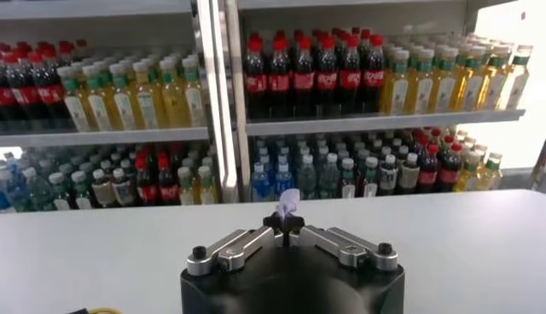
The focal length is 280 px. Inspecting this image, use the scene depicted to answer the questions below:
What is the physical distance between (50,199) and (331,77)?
101.6 centimetres

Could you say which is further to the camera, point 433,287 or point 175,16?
point 175,16

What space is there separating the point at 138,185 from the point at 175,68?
0.40 meters

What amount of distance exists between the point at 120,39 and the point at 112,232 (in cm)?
101.0

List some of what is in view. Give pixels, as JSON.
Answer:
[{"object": "small tuft", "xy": [289, 202]}]

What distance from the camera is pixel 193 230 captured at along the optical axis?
1.082 feet

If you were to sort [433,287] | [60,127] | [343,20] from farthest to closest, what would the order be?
[343,20] → [60,127] → [433,287]

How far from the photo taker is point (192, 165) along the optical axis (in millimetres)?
987

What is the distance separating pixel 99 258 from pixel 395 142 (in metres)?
0.99

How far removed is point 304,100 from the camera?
863mm

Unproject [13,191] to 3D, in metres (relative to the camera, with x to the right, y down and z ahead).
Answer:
(-0.882, 0.104, 0.940)

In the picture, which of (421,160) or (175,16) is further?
(175,16)

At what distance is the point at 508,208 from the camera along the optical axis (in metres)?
0.34

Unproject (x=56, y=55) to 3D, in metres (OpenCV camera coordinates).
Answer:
(-0.683, -0.324, 0.870)

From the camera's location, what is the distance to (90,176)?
38.14 inches

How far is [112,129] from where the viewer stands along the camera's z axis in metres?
0.87

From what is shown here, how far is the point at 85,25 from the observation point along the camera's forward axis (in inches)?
41.30

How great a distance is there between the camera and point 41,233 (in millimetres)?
335
